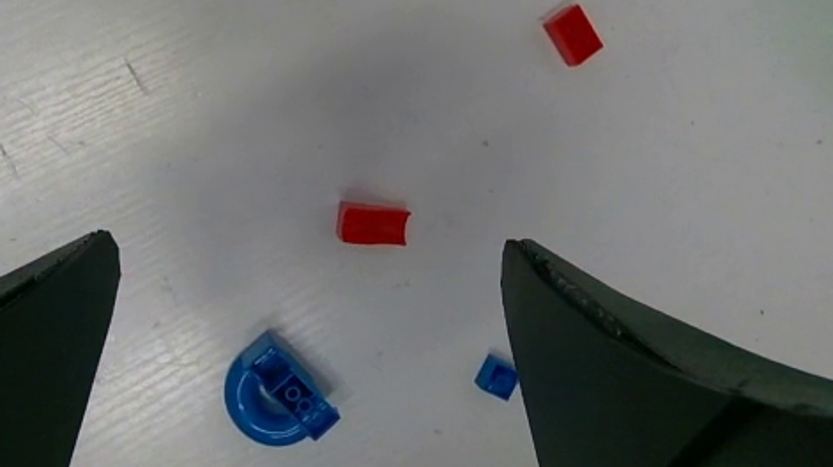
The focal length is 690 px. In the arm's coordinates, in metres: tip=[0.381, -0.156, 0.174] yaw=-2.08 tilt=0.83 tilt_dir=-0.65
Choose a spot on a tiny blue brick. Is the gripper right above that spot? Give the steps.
Tiny blue brick: at (497, 379)
Going straight down, the gripper lands at: (267, 183)
Offset right in the picture ≈ 0.110 m
Offset up in the picture ≈ -0.094 m
Picture right, in the arm's axes = (cos(yaw), sin(yaw)) = (cos(-2.08), sin(-2.08)) = (-0.487, -0.873)
Picture up, in the arm's axes = (-sin(yaw), cos(yaw)) = (0.873, -0.487)
Move = offset right × picture right + offset up × picture up = 0.110 × (-0.487, -0.873) + (-0.094) × (0.873, -0.487) = (-0.136, -0.050) m
Target = tip + move = (0.381, -0.156) + (-0.136, -0.050) = (0.245, -0.206) m
Distance to move = √((-0.136)² + (-0.050)²) = 0.145 m
Lined up (within 0.02 m)? 0.145 ≥ 0.02, so no
